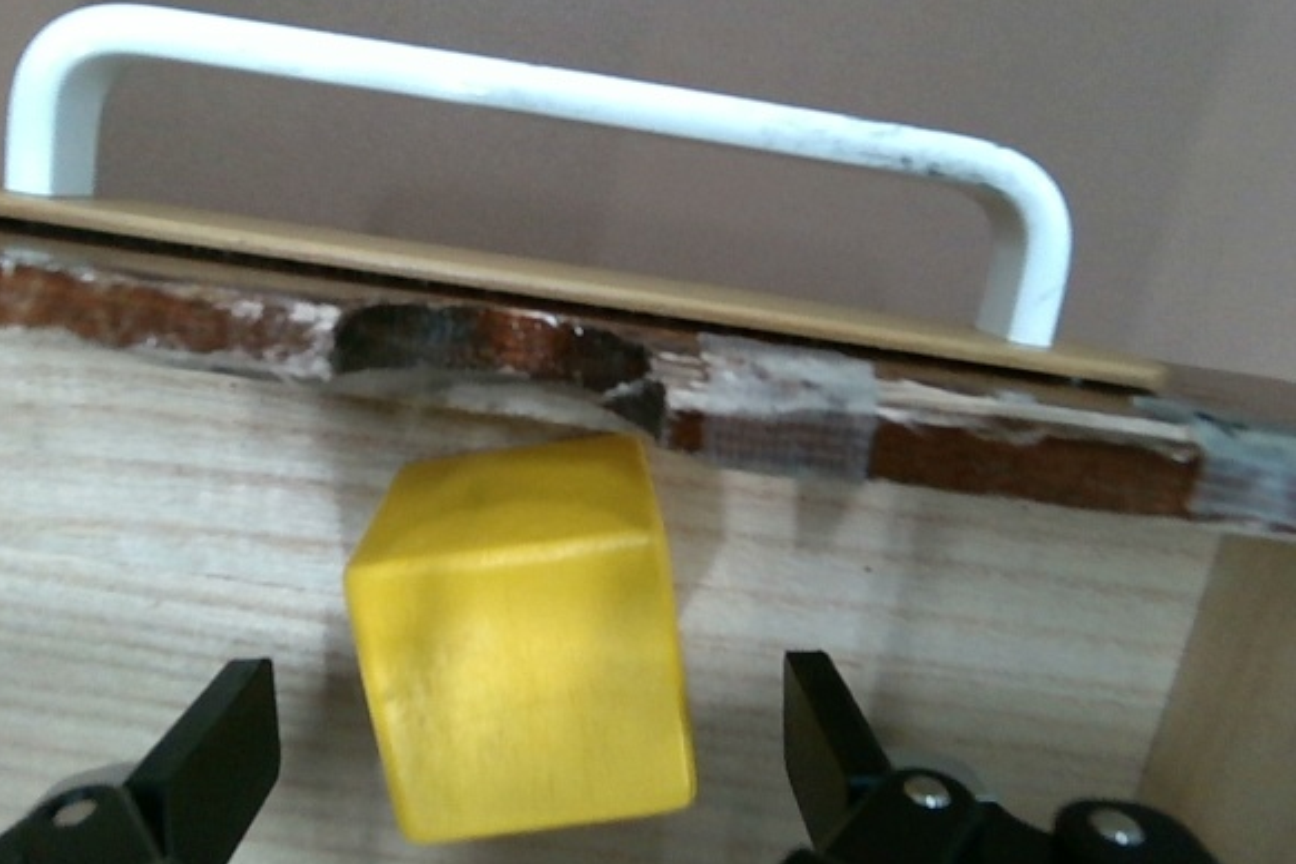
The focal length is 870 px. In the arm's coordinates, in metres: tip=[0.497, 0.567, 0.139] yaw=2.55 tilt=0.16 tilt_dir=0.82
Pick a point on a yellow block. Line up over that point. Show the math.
Yellow block: at (522, 633)
Spot straight below the gripper: (532, 668)
Offset right in the picture ≈ 0.002 m
Offset up in the picture ≈ 0.028 m
Picture right, in the arm's axes = (cos(yaw), sin(yaw)) = (cos(2.55), sin(2.55)) = (-0.830, 0.558)
Picture up, in the arm's axes = (-sin(yaw), cos(yaw)) = (-0.558, -0.830)
Move = offset right * picture right + offset up * picture up = 0.002 * (-0.830, 0.558) + 0.028 * (-0.558, -0.830) = (-0.017, -0.022) m
Goal = tip + move = (0.497, 0.567) + (-0.017, -0.022) = (0.480, 0.545) m
Length of the move = sqrt((-0.017)^2 + (-0.022)^2) = 0.028 m
Lined up before the move (within 0.02 m)? 0.028 >= 0.02, so no
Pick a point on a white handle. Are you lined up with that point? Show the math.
White handle: at (517, 99)
Spot straight below the gripper: (532, 668)
Offset right in the picture ≈ 0.002 m
Offset up in the picture ≈ 0.103 m
Picture right, in the arm's axes = (cos(yaw), sin(yaw)) = (cos(2.55), sin(2.55)) = (-0.830, 0.558)
Picture up, in the arm's axes = (-sin(yaw), cos(yaw)) = (-0.558, -0.830)
Move = offset right * picture right + offset up * picture up = 0.002 * (-0.830, 0.558) + 0.103 * (-0.558, -0.830) = (-0.059, -0.084) m
Goal = tip + move = (0.497, 0.567) + (-0.059, -0.084) = (0.438, 0.483) m
Length of the move = sqrt((-0.059)^2 + (-0.084)^2) = 0.103 m
Lined up (within 0.02 m)? 0.103 >= 0.02, so no
